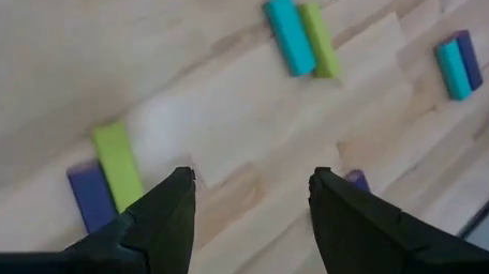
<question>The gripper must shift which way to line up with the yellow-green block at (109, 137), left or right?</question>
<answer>left</answer>
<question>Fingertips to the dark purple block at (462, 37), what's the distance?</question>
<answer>437mm</answer>
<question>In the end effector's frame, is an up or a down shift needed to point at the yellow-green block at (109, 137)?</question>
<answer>down</answer>
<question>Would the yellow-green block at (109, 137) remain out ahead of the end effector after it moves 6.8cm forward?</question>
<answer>yes</answer>
